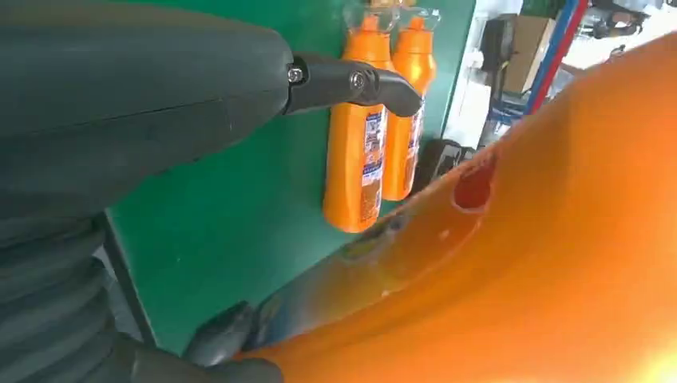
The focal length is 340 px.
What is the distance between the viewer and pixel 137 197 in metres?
0.263

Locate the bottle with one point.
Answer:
(519, 240)

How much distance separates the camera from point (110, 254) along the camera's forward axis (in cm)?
26.4
